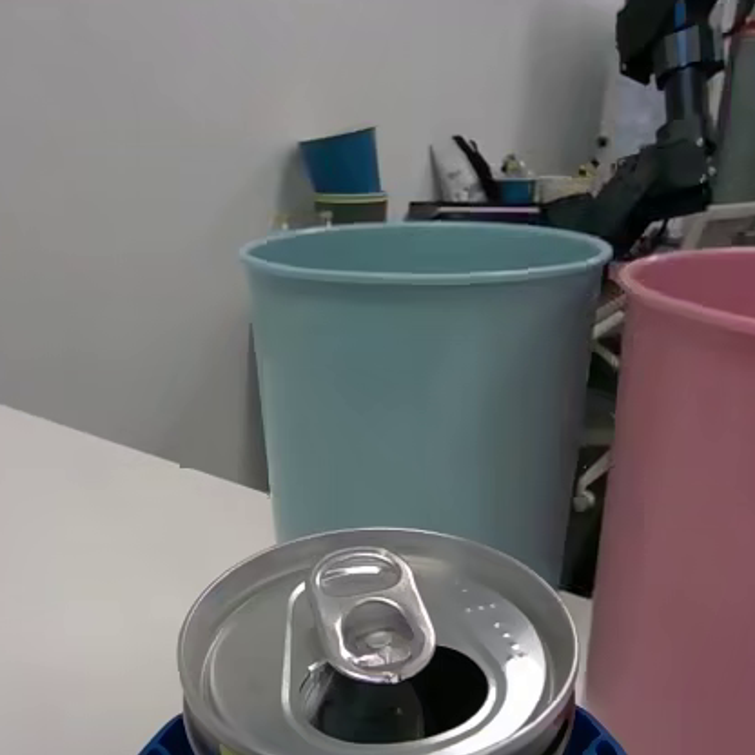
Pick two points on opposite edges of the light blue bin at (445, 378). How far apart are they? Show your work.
Physical size ≈ 14.2 cm
Opposite edges: (258, 360), (581, 410)
Size in pixels = √((581 − 258)² + (410 − 360)²) = 327 px
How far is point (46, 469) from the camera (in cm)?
63.7
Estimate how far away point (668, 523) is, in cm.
23.1
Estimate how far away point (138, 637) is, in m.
0.422
